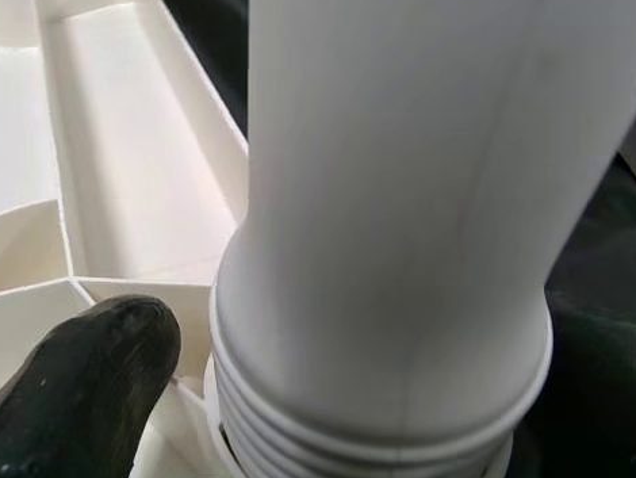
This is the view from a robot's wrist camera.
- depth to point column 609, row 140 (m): 0.05
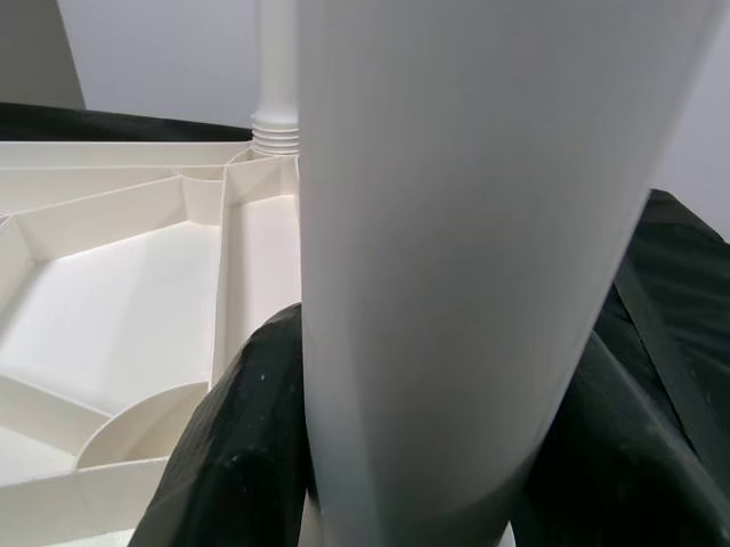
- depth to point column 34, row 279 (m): 0.25
